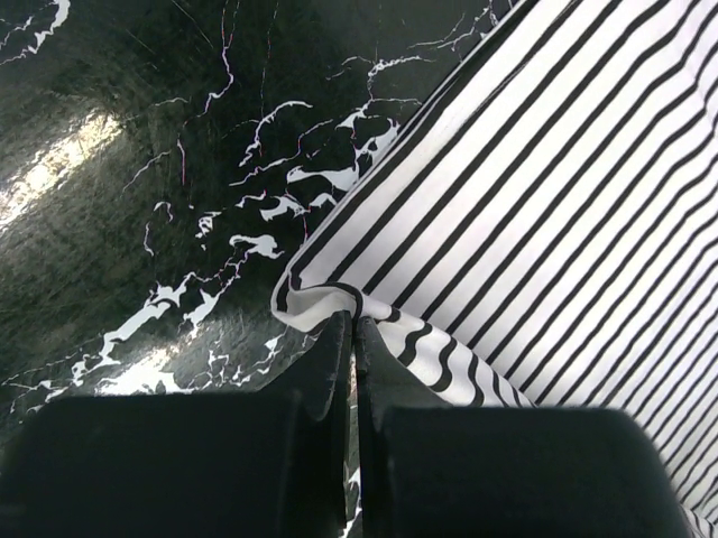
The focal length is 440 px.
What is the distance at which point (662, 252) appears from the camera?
29.7 cm

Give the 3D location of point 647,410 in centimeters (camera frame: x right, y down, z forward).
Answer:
(22.1, 10.6, 33.2)

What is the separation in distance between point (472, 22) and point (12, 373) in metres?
0.252

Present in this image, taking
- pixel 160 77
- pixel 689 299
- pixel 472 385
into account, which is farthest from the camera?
pixel 689 299

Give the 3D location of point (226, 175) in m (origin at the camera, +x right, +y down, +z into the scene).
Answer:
(-0.057, -0.041, 0.184)

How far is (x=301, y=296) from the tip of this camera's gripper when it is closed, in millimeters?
63

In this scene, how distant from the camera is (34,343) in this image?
0.172 meters

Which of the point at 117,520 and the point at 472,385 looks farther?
the point at 472,385

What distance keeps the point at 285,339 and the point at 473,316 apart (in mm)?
107

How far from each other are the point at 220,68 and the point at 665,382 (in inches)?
14.60

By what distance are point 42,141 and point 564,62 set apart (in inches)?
9.66

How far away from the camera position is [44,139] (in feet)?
0.518

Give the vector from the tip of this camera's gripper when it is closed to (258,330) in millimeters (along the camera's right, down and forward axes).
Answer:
(-46, 7, 55)

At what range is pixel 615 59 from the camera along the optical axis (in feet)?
0.799

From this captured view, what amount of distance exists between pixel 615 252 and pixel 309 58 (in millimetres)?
223

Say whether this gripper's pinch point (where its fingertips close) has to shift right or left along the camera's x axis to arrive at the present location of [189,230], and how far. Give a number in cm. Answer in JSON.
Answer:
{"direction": "left", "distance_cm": 7.0}

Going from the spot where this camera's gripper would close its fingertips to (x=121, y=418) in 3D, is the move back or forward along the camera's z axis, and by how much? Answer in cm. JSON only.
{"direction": "back", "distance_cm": 11.5}

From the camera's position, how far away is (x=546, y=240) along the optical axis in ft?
0.836

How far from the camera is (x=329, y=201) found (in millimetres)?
202

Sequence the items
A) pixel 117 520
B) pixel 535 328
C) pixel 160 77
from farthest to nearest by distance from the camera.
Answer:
pixel 535 328
pixel 160 77
pixel 117 520

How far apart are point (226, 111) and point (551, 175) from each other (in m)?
0.176

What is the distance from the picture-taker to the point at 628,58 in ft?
0.810

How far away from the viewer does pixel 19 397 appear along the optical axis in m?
0.174

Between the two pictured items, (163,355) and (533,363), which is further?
(533,363)

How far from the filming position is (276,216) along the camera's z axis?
19.5 cm

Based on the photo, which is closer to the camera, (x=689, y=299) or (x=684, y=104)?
(x=684, y=104)

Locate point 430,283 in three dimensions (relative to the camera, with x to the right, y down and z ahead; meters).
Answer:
(0.037, 0.005, 0.232)
